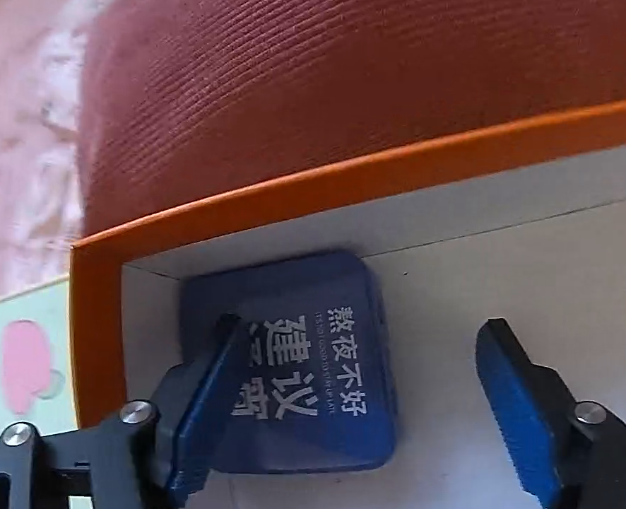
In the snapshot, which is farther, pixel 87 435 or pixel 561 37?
pixel 561 37

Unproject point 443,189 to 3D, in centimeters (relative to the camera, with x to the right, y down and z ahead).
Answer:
(2.8, -1.4, 8.9)

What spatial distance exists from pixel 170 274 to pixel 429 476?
0.093 meters

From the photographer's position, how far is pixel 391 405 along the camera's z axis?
0.105 meters

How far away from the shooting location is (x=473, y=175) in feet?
0.272

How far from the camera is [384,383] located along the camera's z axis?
10.5cm

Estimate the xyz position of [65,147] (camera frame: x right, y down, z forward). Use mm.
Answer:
(-265, -105, 398)

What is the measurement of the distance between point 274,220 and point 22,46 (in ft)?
2.465

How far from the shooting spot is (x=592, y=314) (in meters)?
0.106

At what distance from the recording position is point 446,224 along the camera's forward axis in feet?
0.359

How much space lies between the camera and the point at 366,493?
0.114 m

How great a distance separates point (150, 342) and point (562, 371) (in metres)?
0.114

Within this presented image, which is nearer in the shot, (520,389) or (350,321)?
(520,389)

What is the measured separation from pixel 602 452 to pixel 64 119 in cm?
45.7

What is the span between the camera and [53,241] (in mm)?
386

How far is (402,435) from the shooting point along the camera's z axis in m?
0.116

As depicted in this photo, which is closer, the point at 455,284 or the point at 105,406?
the point at 105,406

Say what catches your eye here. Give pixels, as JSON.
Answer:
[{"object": "orange box", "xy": [477, 156]}]
